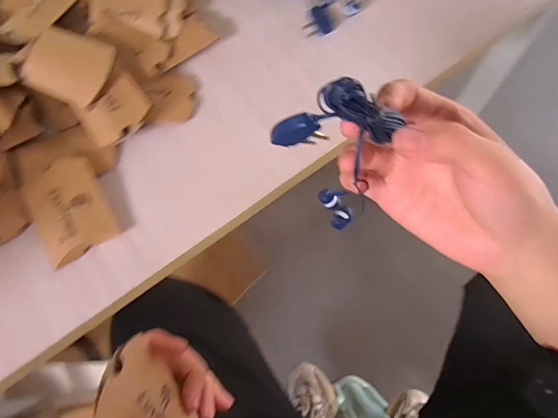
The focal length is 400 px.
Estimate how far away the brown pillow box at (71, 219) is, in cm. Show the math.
Edge pixels: (51, 163), (90, 249)
Actual size ≈ 8.0 cm
Size in the image = √((90 − 51)² + (249 − 163)²) = 94 px
Distance = focal length × actual size / size in the image = 400 × 8.0 / 94 = 34.0 cm
